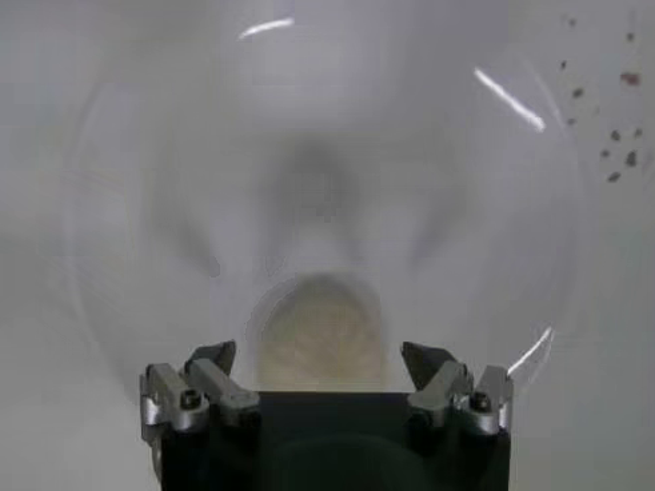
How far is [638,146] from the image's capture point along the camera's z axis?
1.080 ft

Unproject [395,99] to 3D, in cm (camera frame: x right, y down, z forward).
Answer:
(4.4, -9.6, 29.6)

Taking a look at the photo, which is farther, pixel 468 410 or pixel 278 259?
pixel 278 259

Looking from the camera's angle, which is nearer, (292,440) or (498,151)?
(292,440)

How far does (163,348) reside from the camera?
0.271m

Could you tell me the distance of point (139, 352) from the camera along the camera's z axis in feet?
0.874

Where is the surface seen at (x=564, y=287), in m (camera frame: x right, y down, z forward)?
(0.162, 0.029, 0.313)

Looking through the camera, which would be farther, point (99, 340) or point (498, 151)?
point (498, 151)

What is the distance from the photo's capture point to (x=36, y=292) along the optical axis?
0.264 meters

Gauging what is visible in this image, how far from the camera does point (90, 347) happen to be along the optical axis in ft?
0.877

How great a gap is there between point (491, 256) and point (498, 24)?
0.161 m

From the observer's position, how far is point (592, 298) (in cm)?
32.2

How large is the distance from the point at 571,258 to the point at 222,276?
9.43 inches

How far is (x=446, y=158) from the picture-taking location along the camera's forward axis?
301mm

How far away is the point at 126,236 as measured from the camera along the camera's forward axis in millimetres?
266

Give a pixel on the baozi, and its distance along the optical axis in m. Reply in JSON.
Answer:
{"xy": [318, 334], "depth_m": 0.287}

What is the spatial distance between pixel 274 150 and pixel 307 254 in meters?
0.071

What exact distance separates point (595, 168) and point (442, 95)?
0.125m
